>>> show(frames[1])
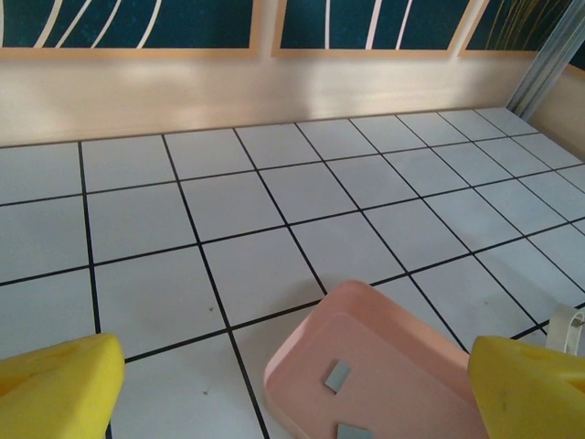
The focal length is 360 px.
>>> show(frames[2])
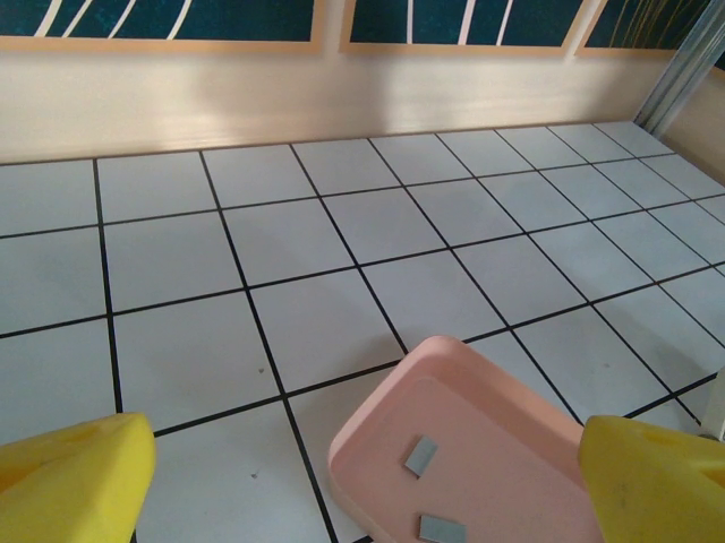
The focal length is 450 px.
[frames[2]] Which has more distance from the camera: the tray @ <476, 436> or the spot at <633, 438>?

tray @ <476, 436>

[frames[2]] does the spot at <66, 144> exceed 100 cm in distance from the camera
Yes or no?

no

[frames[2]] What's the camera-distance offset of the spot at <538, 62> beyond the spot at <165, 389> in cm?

29.4

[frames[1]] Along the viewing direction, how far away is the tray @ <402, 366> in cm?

31.2

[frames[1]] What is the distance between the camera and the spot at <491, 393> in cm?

8.5

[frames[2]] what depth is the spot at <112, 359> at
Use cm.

30.1

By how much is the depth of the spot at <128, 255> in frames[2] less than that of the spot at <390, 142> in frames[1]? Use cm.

21.1

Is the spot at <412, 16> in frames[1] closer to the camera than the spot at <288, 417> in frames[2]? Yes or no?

no

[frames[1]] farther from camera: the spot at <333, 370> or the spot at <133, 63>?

spot at <133, 63>

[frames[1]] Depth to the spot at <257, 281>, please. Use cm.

35.1

